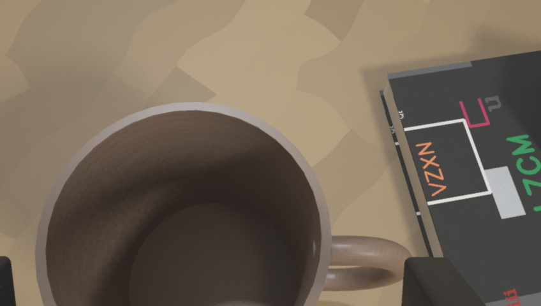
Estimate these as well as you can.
Measured at the fingertips, my distance to the mug is 6 in.
Counting only the direction the gripper points, the surface at <7, 214> is ahead of the jaw tips by 6 in.
For a straight-on approach to the surface at <393, 134>, shift the end effector 3 in to the right and 0 in up.
Compared with the jaws, the surface at <7, 214> is off to the left.
The surface at <182, 36> lies roughly 9 in from the fingertips.
In the gripper's forward direction, the gap from the tips to the surface at <393, 134> measures 7 in.
